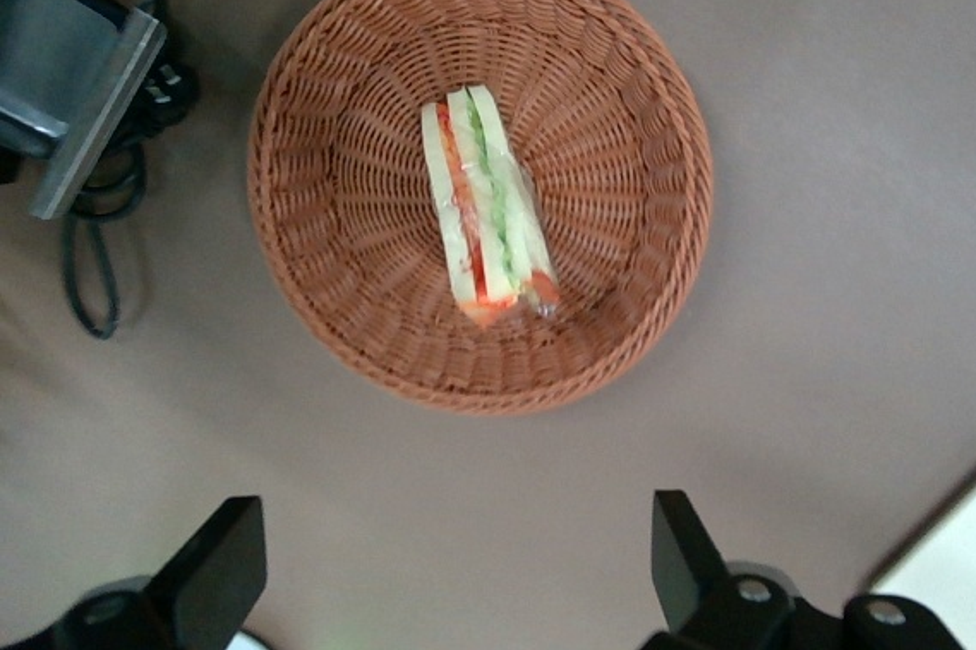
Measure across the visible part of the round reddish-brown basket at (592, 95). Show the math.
Actual size ~ 29.0 cm
Edges: (249, 179), (710, 179)
Size in the image = 710 - 249 = 461 px
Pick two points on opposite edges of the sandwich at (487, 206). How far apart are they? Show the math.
Actual size ~ 5.4 cm
Edges: (440, 221), (530, 193)
Size in the image = sqrt((530 - 440)**2 + (221 - 193)**2) = 94 px
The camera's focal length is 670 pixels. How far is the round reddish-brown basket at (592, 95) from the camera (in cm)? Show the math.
Depth = focal length * actual size / size in the image = 670 * 29.0 / 461 = 42.1 cm
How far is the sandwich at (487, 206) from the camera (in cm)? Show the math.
Depth = focal length * actual size / size in the image = 670 * 5.4 / 94 = 38.5 cm
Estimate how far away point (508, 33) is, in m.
0.422
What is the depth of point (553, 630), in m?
0.572
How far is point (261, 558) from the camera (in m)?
0.140
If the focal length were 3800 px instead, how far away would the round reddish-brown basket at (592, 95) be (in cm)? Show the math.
Depth = focal length * actual size / size in the image = 3800 * 29.0 / 461 = 239.0 cm
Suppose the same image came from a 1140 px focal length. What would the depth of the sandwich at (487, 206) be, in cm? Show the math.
Depth = focal length * actual size / size in the image = 1140 * 5.4 / 94 = 65.5 cm
